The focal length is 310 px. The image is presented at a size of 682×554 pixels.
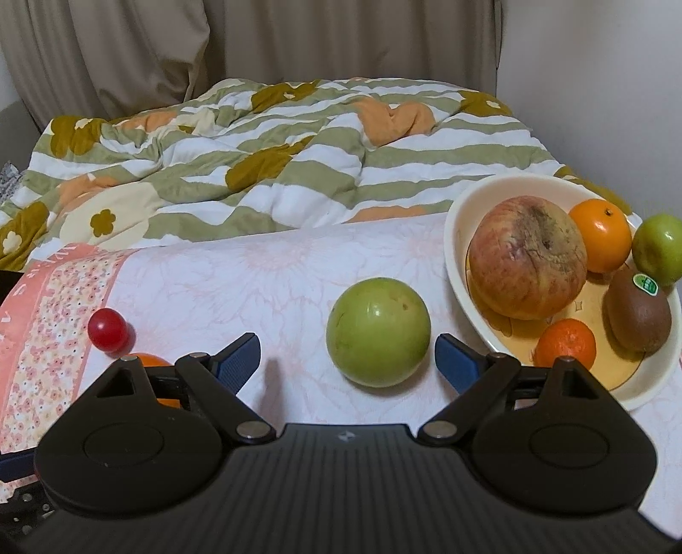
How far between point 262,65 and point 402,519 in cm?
136.4

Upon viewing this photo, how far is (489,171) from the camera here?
0.588 meters

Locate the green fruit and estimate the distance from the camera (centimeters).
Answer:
[378,331], 13.6 centimeters

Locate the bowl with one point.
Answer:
(456, 239)

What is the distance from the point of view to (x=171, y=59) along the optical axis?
865 millimetres

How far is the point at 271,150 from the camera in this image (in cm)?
67.4

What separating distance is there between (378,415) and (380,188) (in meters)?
0.494

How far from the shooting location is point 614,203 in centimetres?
36.9

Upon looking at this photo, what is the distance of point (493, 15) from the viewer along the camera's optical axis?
0.825m

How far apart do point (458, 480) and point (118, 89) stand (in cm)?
145.6

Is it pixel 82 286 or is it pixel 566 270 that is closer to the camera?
pixel 566 270

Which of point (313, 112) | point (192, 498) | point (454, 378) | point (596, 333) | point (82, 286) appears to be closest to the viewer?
point (192, 498)

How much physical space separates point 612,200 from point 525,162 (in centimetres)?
27.1

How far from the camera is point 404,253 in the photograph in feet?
0.728

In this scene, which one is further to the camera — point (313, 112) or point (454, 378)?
point (313, 112)

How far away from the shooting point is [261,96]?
0.909 m

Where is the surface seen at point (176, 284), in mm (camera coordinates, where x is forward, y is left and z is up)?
(213, 126, -17)

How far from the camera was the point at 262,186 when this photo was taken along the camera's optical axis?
52.9 centimetres

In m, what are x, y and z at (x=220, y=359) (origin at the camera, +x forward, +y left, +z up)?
(0.099, 0.042, -0.033)
